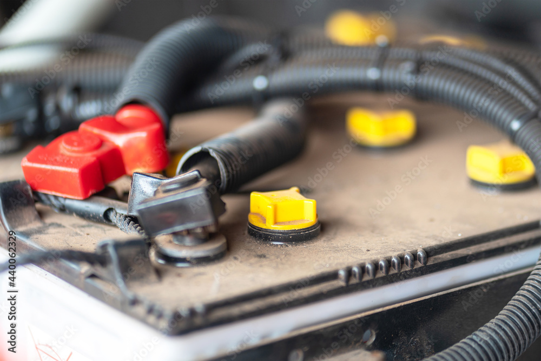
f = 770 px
distance from pixel 426,306 to the red terminal cover seen at 98,154 is roughly 163 mm
Pixel 426,306 lies at roughly 330 mm from the camera.
From the viewpoint of this photo, the red terminal cover seen at 98,154 is 356 mm away.
